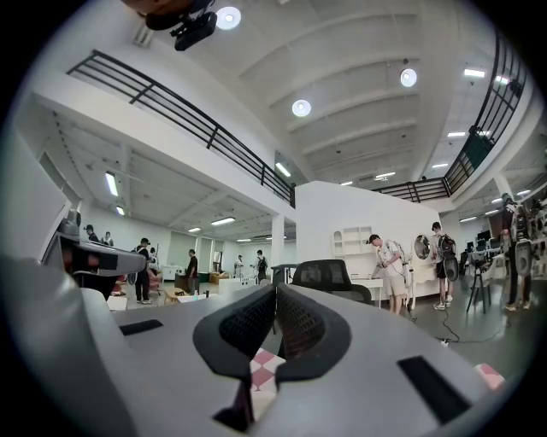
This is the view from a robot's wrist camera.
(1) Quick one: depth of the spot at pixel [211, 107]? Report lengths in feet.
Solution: ~7.3 feet
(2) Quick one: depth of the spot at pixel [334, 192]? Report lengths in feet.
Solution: ~11.7 feet
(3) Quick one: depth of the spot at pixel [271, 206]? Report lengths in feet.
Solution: ~10.3 feet
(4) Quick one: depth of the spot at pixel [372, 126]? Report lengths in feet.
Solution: ~13.1 feet
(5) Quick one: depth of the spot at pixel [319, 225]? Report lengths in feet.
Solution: ~11.7 feet
